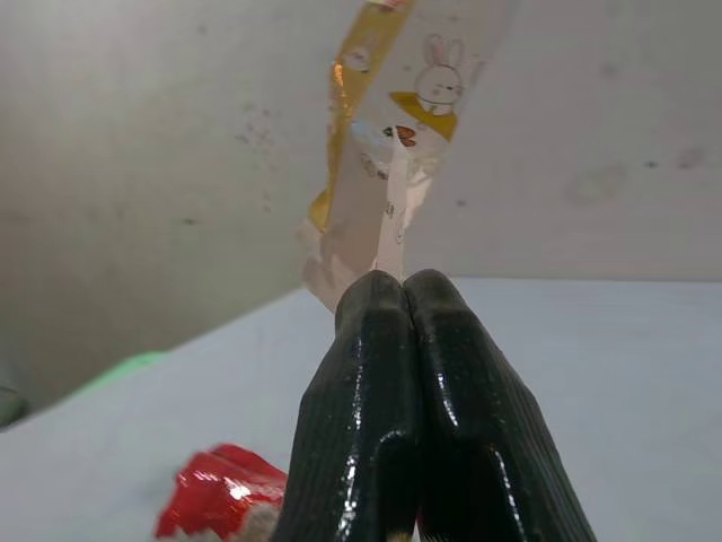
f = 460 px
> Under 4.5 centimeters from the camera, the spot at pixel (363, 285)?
no
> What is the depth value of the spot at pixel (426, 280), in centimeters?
Estimated at 9.5 centimeters.
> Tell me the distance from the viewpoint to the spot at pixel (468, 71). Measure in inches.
Around 6.6 inches.
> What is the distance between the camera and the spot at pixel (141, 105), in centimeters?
94.8 centimeters or so.
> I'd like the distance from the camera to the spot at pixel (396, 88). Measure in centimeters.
16.8 centimeters.
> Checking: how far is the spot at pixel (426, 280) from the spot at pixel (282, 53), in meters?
Just about 0.825 meters.
